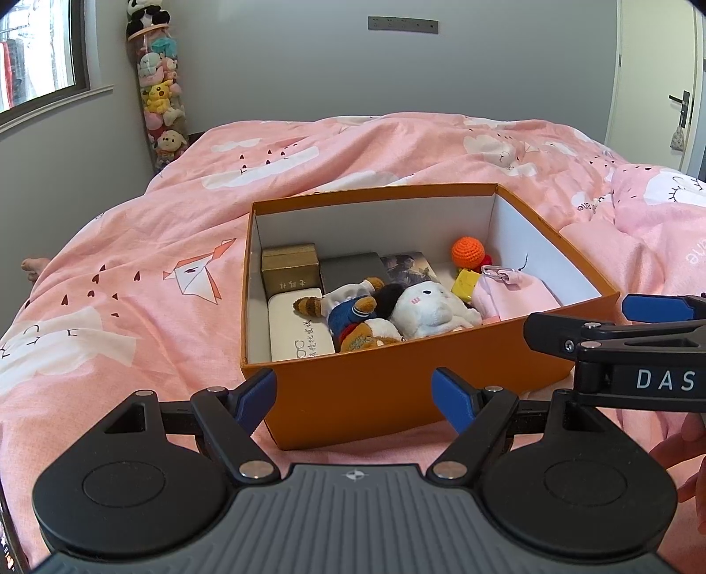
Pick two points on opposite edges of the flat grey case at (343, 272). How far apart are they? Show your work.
Physical size: about 7.1 cm
Endpoints: (321, 276), (384, 266)
Apparent size = sqrt((384 - 321)^2 + (276 - 266)^2) = 64 px
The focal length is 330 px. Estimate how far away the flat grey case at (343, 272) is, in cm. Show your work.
Distance from the camera = focal length * physical size / apparent size = 330 * 7.1 / 64 = 36.6 cm
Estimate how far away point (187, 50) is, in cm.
139.5
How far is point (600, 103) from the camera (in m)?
1.62
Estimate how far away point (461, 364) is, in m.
0.21
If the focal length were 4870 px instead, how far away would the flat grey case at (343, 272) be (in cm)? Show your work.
Distance from the camera = focal length * physical size / apparent size = 4870 * 7.1 / 64 = 540.3 cm
